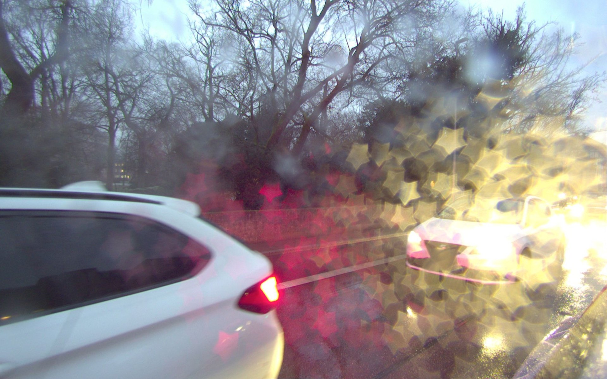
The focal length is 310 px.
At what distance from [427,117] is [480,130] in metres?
6.37

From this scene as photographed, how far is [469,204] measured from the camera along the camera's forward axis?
688 centimetres

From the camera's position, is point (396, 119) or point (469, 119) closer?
point (396, 119)

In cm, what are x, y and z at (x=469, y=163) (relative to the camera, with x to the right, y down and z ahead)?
(1060, -133, 1955)

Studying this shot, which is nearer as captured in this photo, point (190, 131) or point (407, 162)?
point (407, 162)

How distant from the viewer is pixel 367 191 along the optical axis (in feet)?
40.9

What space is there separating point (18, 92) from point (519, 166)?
99.1 ft

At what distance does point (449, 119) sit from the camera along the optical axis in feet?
63.1

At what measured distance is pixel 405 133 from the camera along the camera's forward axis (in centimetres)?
1433

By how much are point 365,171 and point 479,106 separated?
32.5ft

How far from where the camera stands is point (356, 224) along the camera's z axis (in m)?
10.3

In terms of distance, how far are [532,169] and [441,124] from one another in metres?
14.5

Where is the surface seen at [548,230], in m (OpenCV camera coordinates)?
(4.32, 0.74, 5.45)

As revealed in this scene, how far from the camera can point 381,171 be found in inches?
561

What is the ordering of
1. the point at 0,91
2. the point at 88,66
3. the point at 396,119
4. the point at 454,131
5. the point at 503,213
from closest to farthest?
the point at 88,66
the point at 503,213
the point at 0,91
the point at 396,119
the point at 454,131

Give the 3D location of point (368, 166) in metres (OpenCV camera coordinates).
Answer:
(2.95, -0.80, 13.37)

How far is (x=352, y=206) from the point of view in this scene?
402 inches

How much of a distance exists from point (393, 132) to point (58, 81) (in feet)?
48.0

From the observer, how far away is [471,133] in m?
20.9

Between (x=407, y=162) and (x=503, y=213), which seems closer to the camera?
(x=503, y=213)

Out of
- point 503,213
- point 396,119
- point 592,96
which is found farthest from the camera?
point 592,96

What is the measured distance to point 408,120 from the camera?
15685mm

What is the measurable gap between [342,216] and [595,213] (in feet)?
47.0
